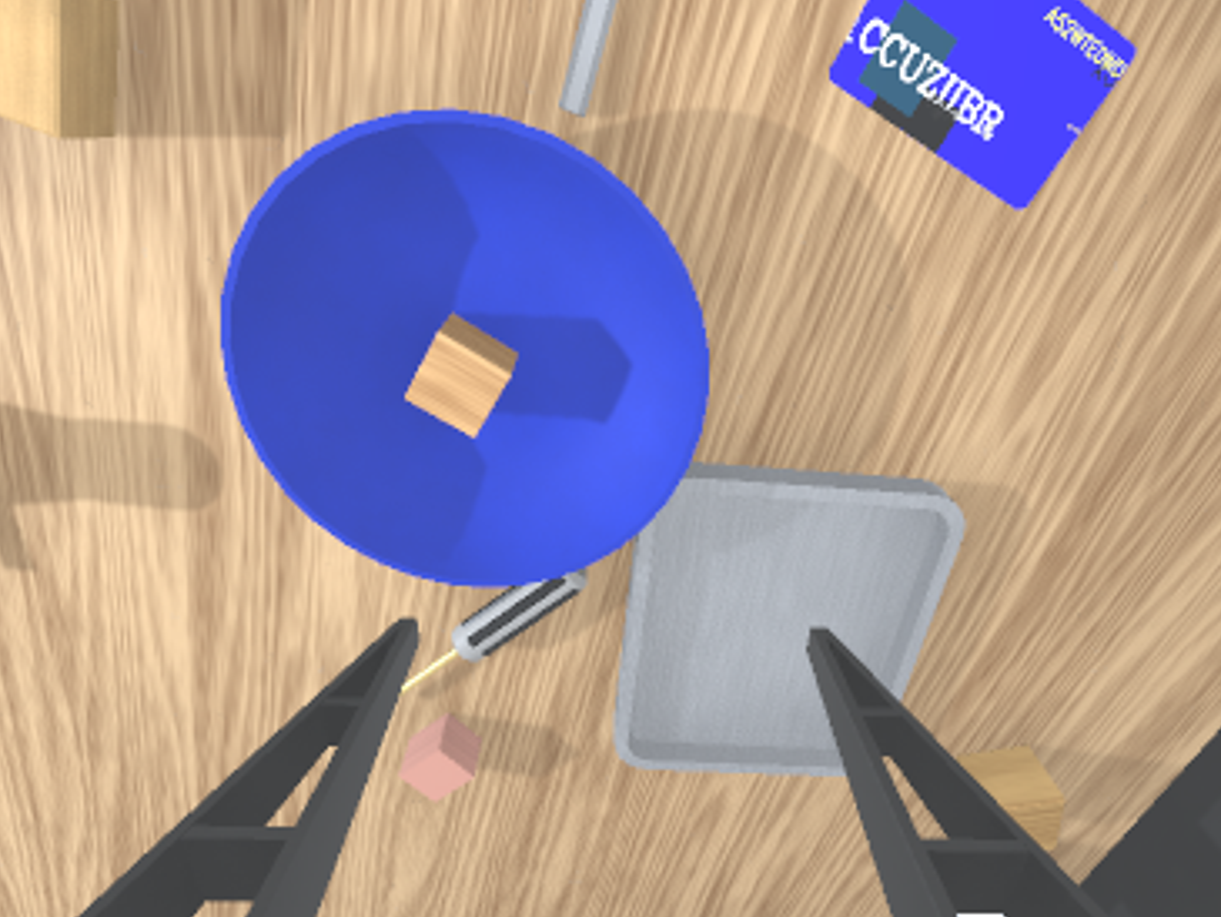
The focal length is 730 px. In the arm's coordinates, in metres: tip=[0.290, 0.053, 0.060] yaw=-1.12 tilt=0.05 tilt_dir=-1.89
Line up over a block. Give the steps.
Block: at (463, 376)
Spot straight below the gripper: (605, 398)
Gap right in the image ~ -0.049 m
Gap up in the image ~ 0.016 m
Image right, in the arm's axes = (cos(yaw), sin(yaw)) = (cos(-1.12), sin(-1.12)) = (0.436, -0.900)
Image up, in the arm's axes = (-sin(yaw), cos(yaw)) = (0.900, 0.436)
Move = gap right * image right + gap up * image up = -0.049 * (0.436, -0.900) + 0.016 * (0.900, 0.436) = (-0.007, 0.051) m
Target = tip + move = (0.290, 0.053) + (-0.007, 0.051) = (0.283, 0.104) m
Length of the move = sqrt((-0.007)**2 + 0.051**2) = 0.051 m
Already lined up (within 0.02 m)? 0.051 >= 0.02, so no
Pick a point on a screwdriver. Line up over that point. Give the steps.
Screwdriver: at (503, 620)
Spot straight below the gripper: (605, 398)
Gap right in the image ~ -0.043 m
Gap up in the image ~ -0.096 m
Image right, in the arm's axes = (cos(yaw), sin(yaw)) = (cos(-1.12), sin(-1.12)) = (0.436, -0.900)
Image up, in the arm's axes = (-sin(yaw), cos(yaw)) = (0.900, 0.436)
Move = gap right * image right + gap up * image up = -0.043 * (0.436, -0.900) + (-0.096) * (0.900, 0.436) = (-0.105, -0.003) m
Target = tip + move = (0.290, 0.053) + (-0.105, -0.003) = (0.185, 0.050) m
Length of the move = sqrt((-0.105)**2 + (-0.003)**2) = 0.105 m
Already lined up (within 0.02 m)? 0.105 >= 0.02, so no
